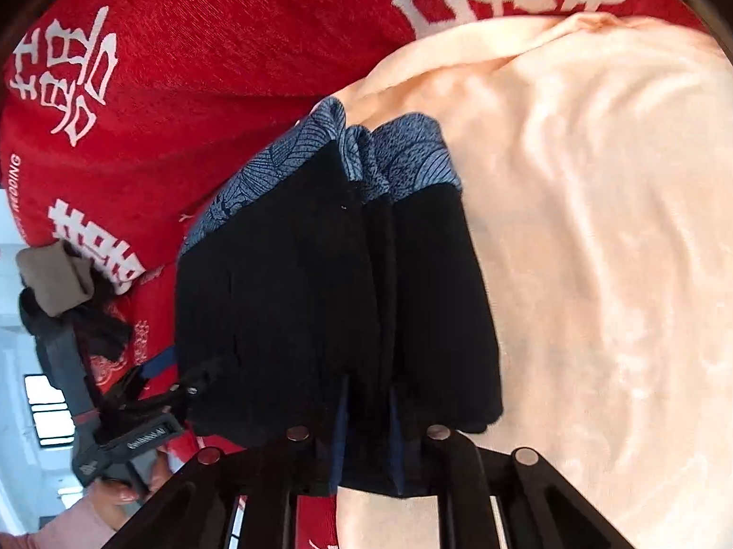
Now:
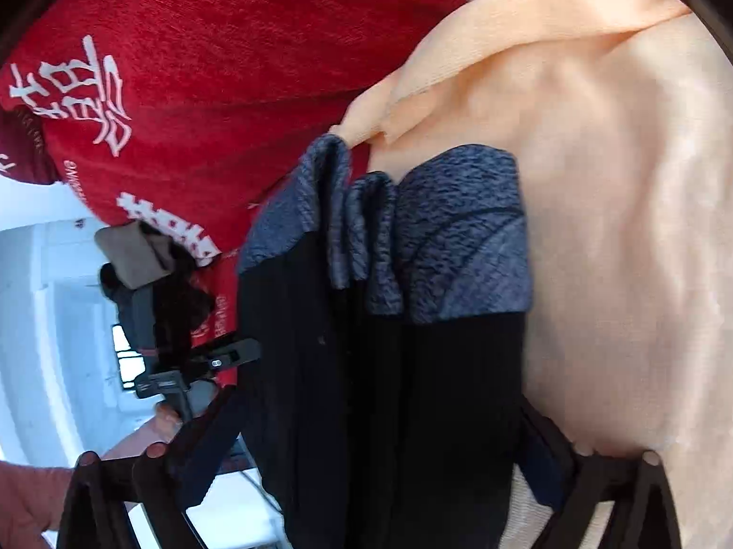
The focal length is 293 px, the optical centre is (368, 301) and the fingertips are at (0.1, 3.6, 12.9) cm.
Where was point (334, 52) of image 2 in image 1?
[317, 64]
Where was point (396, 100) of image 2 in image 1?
[362, 98]
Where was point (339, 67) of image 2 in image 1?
[315, 77]
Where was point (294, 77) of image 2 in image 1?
[278, 80]
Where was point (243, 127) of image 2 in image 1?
[219, 118]
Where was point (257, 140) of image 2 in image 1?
[227, 132]
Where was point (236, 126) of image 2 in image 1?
[213, 117]
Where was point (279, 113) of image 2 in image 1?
[253, 109]
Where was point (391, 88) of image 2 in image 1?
[353, 91]
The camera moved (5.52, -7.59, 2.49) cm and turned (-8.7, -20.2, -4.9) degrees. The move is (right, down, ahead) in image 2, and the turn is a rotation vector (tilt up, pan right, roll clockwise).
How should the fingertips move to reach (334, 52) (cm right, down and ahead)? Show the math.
Match in image 1: (317, 64)
Lens distortion: large, but it has little effect on this depth
Corrected for the turn = (317, 64) rotated by (8.7, 20.2, 4.9) degrees = (448, -24)
Disparity in x = 448 − 334 = 114 px
Pixels from centre = 448 − 368 = 80 px
Depth = (focal length × move right − pixels from centre × move ahead) / disparity = (293 × 5.52 − 80 × 2.49) / 114 = (1617.36 − 199.2) / 114 = 1418.16 / 114 = 12.4 cm
Right of the camera ≈ -2.0 cm
Down from the camera ≈ -14.6 cm
Offset = (right, down, depth) − fingertips = (-2.0, -14.6, 12.4) − (0.1, 3.6, 12.9) = (-2.1, -18.2, -0.5) cm
Is that point where the fingertips would close? no
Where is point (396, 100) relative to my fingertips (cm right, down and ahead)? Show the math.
Match in image 1: (362, 98)
Lens distortion: large, but it has little effect on this depth
Corrected for the turn = (362, 98) rotated by (8.7, 20.2, 4.9) degrees = (500, 9)
Disparity in x = 500 − 396 = 104 px
Pixels from centre = 500 − 368 = 132 px
Depth = (focal length × move right − pixels from centre × move ahead) / disparity = (293 × 5.52 − 132 × 2.49) / 104 = (1617.36 − 328.68) / 104 = 1288.68 / 104 = 12.4 cm
Right of the camera ≈ 1.4 cm
Down from the camera ≈ -10.3 cm
Offset = (right, down, depth) − fingertips = (1.4, -10.3, 12.4) − (0.1, 3.6, 12.9) = (1.3, -13.9, -0.5) cm
Is that point where the fingertips would close? no
